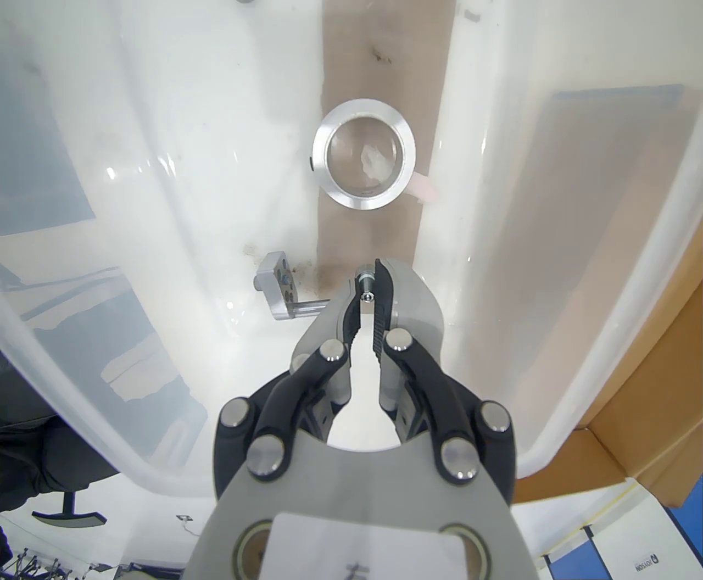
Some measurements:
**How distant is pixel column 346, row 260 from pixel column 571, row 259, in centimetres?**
11.2 cm

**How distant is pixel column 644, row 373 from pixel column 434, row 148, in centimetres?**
31.2 cm

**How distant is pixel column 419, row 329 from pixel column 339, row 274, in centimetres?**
8.1 cm

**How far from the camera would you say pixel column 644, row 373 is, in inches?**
9.8 in

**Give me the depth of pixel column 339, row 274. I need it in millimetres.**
170 mm

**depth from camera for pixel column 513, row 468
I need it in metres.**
0.060 m

